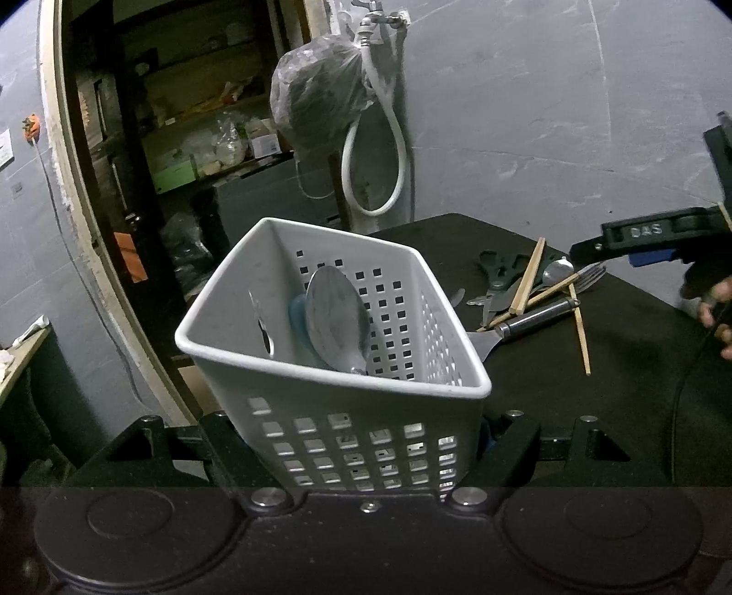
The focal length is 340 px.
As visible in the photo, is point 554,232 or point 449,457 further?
point 554,232

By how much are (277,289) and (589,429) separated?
157 millimetres

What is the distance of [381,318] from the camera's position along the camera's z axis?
20.2 centimetres

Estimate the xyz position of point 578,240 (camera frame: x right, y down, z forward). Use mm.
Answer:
(314, -117, 443)

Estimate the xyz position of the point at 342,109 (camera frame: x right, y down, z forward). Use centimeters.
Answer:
(-6.1, -44.8, 64.2)

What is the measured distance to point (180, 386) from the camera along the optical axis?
1.013m

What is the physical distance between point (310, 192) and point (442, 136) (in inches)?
25.35

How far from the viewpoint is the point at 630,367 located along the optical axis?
0.846ft

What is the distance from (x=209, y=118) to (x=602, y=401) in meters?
2.149

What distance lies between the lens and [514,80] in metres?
0.411

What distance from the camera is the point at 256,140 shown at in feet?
5.548

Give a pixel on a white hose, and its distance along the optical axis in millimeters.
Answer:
(402, 156), 769 millimeters

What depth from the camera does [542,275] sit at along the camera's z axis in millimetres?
408

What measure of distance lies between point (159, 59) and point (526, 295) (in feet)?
7.302

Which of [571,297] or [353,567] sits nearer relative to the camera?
[353,567]

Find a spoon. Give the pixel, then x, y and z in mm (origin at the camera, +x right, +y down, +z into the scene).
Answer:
(338,315), at (-18, -1, 189)

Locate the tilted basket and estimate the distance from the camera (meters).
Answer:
(320,393), 0.088 meters

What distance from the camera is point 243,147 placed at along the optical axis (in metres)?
1.731

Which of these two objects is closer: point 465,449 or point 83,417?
point 465,449

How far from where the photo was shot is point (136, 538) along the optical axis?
1.56 inches
